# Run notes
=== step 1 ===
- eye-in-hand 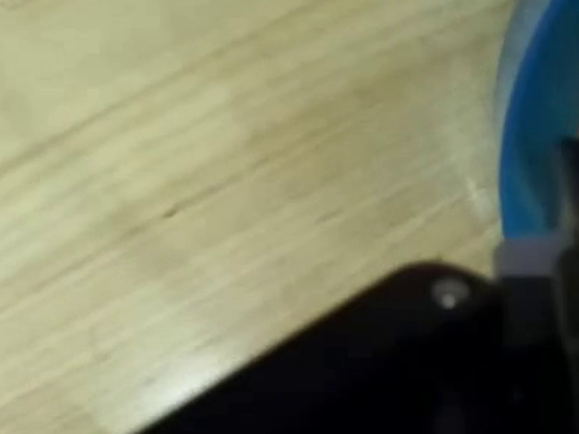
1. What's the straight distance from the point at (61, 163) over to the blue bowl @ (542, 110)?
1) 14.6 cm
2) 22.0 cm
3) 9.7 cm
3)
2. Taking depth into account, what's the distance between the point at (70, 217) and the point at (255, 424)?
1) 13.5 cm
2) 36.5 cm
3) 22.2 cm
1)
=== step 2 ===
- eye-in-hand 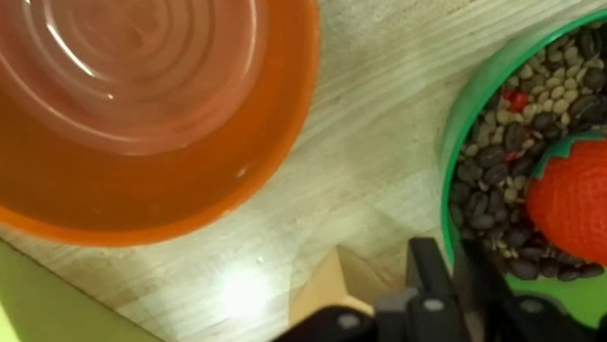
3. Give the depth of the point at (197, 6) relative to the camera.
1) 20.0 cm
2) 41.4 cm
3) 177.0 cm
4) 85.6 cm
1)
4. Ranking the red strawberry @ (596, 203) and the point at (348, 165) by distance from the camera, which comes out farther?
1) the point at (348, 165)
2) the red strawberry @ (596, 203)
1)
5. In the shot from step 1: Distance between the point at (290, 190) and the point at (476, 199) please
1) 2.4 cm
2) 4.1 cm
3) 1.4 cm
2)
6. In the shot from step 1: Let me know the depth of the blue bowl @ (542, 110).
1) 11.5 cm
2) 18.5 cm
2)
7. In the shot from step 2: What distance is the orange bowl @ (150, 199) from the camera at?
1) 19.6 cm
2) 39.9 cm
1)
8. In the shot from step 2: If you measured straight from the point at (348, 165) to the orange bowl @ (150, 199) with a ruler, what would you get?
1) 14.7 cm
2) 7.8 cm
2)
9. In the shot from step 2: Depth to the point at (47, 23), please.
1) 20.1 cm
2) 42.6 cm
1)
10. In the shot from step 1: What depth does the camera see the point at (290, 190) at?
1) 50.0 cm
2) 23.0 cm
2)
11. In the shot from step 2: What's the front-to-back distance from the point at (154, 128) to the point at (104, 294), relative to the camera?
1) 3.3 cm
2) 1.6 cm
1)
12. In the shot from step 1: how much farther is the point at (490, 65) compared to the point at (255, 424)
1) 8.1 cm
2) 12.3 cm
2)
